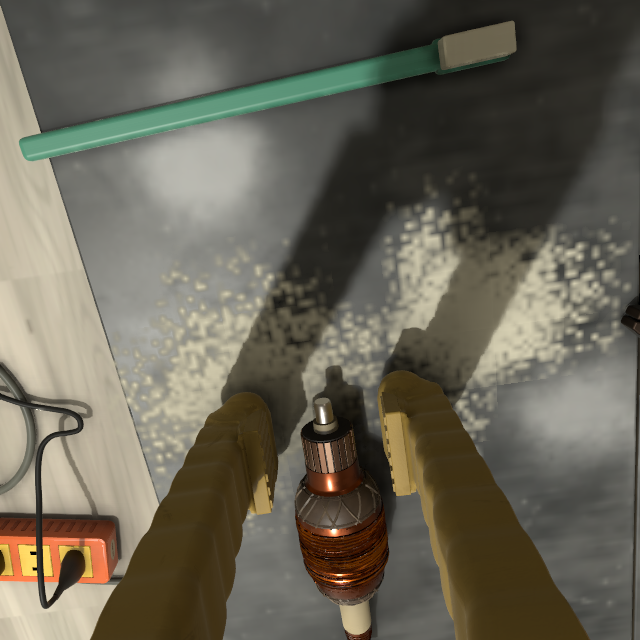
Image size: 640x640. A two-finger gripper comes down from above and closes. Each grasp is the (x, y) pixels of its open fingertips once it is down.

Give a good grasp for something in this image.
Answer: [[269, 494], [403, 471]]

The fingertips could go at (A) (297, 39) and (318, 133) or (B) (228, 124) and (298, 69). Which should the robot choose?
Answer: A

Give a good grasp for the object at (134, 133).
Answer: [[250, 51], [270, 142]]

